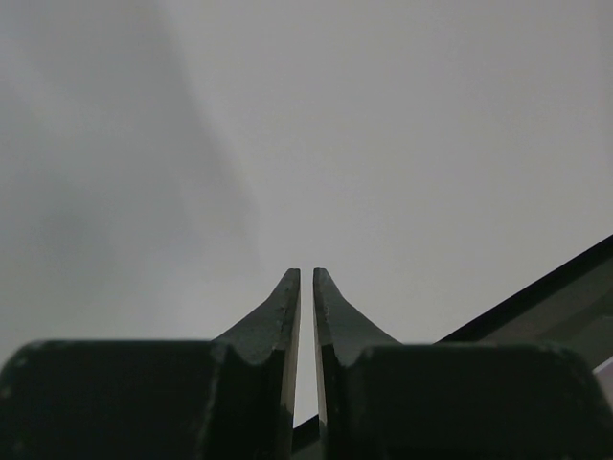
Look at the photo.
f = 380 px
(1) Tell me how far it is between pixel 4,119 and pixel 499,173. (Unit: meters)
Solution: Between pixel 4,119 and pixel 499,173, the distance is 0.324 m.
(2) Give me the depth of pixel 271,75. (Unit: meters)
Solution: The camera depth at pixel 271,75 is 0.222 m.
(3) Let me check the distance from pixel 271,75 to pixel 283,374. (Unit: meters)
Solution: Between pixel 271,75 and pixel 283,374, the distance is 0.195 m.
(4) Depth reading at pixel 46,132, in meters?
Solution: Pixel 46,132 sits 0.192 m from the camera.
(5) Which one is more in the foreground, pixel 283,374 or pixel 568,64?
Solution: Of pixel 283,374 and pixel 568,64, the lower depth value goes to pixel 283,374.
